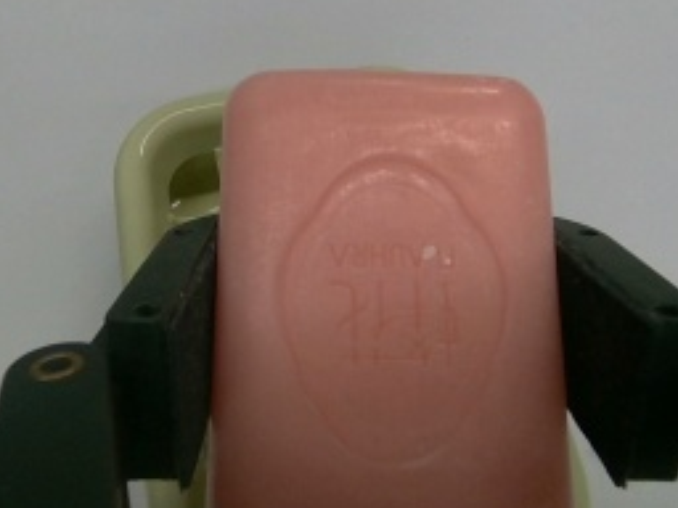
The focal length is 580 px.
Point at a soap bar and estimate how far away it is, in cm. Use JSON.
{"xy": [390, 422], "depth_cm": 7.6}
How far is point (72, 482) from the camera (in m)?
0.05
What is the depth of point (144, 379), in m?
0.07
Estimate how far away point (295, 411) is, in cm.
7.6
